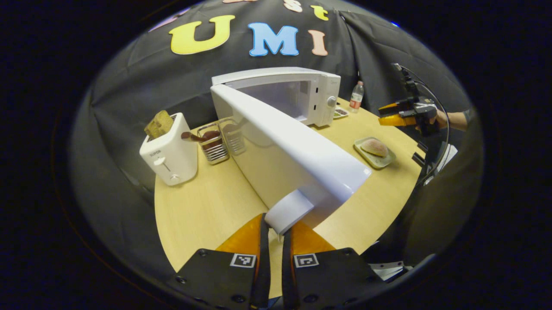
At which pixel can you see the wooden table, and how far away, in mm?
(207, 206), 323 mm

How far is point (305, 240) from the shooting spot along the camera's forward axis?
8.6cm

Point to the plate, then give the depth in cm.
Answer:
(379, 162), 40.9 cm

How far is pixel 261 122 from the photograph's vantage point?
0.419 ft

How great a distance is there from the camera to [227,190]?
0.36 metres

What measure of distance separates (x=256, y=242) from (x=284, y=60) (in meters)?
0.96

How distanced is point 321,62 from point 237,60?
63.9 centimetres

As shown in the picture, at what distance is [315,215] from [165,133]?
0.42 m

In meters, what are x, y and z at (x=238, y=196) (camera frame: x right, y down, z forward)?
(-0.103, 0.122, 0.353)

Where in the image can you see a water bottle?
(355,97)

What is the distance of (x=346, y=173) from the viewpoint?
85 mm

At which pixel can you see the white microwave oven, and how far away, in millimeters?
(321, 97), 440 millimeters

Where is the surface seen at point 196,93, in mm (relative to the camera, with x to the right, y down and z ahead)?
(-382, -350, 509)

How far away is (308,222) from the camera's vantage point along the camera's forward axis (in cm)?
13.1

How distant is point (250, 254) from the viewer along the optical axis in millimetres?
69

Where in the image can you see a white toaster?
(169, 153)

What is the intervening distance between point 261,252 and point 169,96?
71.4 cm

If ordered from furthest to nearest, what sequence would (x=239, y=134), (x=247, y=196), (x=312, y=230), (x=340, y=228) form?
(x=247, y=196) > (x=340, y=228) > (x=239, y=134) > (x=312, y=230)

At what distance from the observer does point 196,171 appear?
0.40m

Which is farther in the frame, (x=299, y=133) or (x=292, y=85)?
(x=292, y=85)

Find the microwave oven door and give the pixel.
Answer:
(293, 159)

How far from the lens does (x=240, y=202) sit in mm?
340

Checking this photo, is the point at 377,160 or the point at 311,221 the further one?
the point at 377,160
